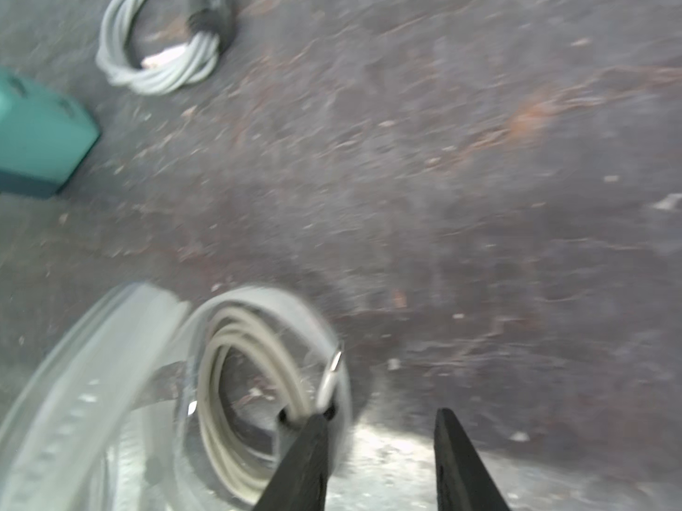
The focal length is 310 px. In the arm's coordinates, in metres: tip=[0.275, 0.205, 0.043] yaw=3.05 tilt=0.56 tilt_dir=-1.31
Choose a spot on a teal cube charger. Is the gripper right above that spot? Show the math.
Teal cube charger: pixel (16, 134)
Where the gripper would land: (396, 398)
Offset right in the image ≈ -0.159 m
Offset up in the image ≈ 0.103 m
Image right, in the arm's axes = (cos(yaw), sin(yaw)) = (cos(3.05), sin(3.05)) = (-0.996, 0.091)
Image up, in the arm's axes = (-sin(yaw), cos(yaw)) = (-0.091, -0.996)
Move = offset right × image right + offset up × image up = -0.159 × (-0.996, 0.091) + 0.103 × (-0.091, -0.996) = (0.149, -0.117) m
Goal = tip + move = (0.275, 0.205) + (0.149, -0.117) = (0.424, 0.088) m
Length of the move = √(0.149² + (-0.117)²) = 0.189 m
Lined up (within 0.02 m)? 0.189 ≥ 0.02, so no
